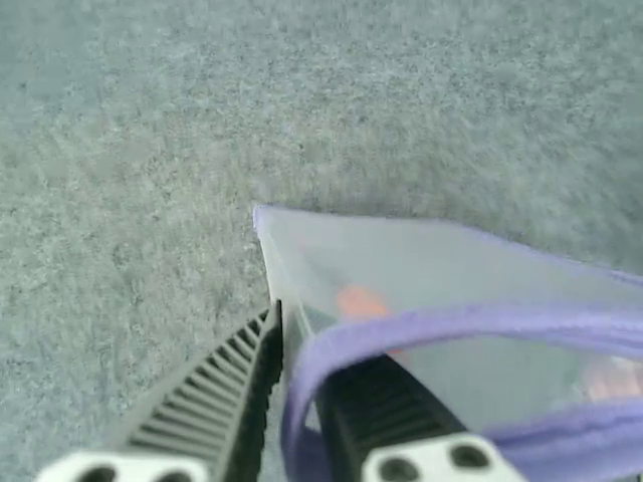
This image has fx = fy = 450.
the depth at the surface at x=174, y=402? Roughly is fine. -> 91 millimetres.
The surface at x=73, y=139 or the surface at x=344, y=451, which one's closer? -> The surface at x=344, y=451 is in front.
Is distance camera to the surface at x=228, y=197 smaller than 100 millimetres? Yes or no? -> no
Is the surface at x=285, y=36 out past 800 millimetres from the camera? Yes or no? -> no
